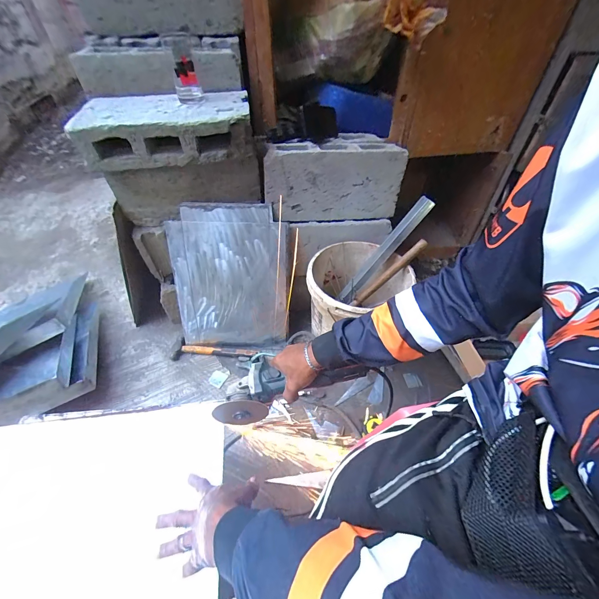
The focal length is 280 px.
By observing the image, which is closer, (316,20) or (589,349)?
(589,349)

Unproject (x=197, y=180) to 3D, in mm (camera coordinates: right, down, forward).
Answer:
(-268, -315, 748)

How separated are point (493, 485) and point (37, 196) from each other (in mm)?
2276

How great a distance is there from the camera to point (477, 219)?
1.255m

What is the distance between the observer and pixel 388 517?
265mm

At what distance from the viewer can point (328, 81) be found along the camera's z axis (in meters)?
0.850

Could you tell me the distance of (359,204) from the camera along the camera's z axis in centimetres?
85.5

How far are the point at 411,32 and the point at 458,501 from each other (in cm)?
103.2

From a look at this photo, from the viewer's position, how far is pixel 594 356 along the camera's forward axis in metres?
0.189

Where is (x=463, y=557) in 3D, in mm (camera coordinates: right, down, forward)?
(131, 206, 226)

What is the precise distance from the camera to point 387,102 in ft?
3.319

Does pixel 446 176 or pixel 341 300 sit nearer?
pixel 341 300

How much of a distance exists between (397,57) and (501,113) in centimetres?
42.0

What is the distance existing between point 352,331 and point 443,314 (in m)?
0.128

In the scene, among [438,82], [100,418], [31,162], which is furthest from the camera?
[31,162]

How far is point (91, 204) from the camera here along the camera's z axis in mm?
1625

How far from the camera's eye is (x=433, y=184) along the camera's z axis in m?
1.138

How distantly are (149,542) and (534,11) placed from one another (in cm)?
156.6

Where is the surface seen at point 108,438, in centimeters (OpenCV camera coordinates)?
(-35.0, 25.4, 51.8)

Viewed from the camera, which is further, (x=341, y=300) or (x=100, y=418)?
(x=341, y=300)

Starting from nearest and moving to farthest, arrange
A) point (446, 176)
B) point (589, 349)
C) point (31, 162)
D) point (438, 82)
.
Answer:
point (589, 349)
point (438, 82)
point (446, 176)
point (31, 162)

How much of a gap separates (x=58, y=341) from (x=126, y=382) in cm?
23.7

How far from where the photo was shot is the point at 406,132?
973 mm
